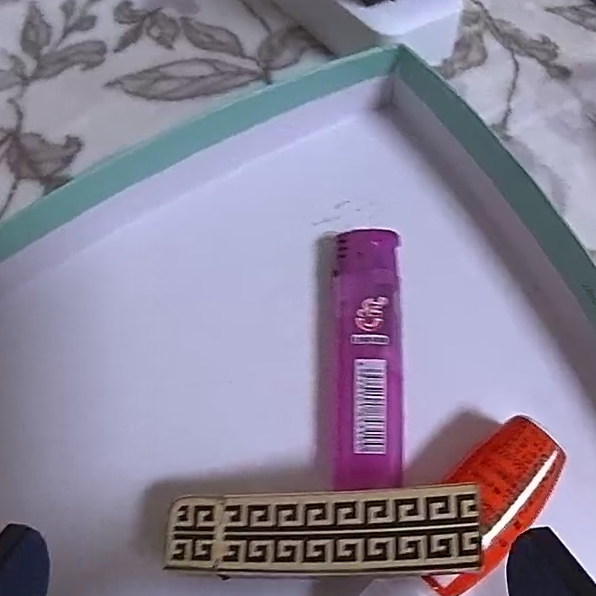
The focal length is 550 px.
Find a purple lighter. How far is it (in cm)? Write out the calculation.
Location: (365, 258)
Edges: (335, 359), (401, 359)
Span in the image = 401 - 335 = 66 px
Real span ~ 1.9 cm
Distance = focal length * real span / span in the image = 550 * 1.9 / 66 = 15.8 cm
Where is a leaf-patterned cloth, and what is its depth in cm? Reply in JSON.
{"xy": [100, 22], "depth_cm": 21.3}
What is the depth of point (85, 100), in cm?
20.1
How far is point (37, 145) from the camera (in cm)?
19.7
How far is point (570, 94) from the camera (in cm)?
19.3
